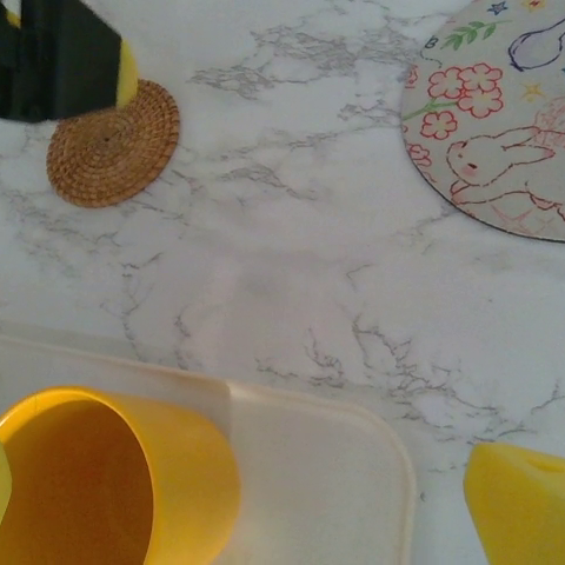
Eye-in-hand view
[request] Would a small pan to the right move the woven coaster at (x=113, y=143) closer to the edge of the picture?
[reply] Yes.
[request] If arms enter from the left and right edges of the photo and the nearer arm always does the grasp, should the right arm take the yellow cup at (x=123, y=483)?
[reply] No.
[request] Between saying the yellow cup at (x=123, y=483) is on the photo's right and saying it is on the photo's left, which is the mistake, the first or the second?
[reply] The first.
